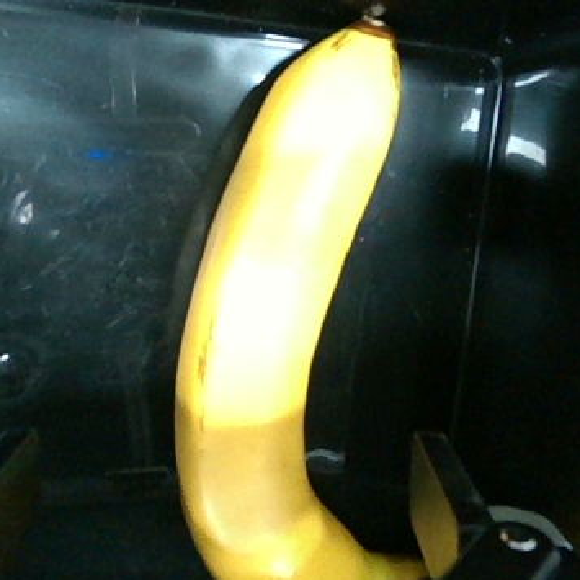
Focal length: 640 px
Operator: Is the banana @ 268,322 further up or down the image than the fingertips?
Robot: In the image, the banana @ 268,322 appears further up.
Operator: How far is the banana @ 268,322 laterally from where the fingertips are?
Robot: About 0.011 m to the right, I think.
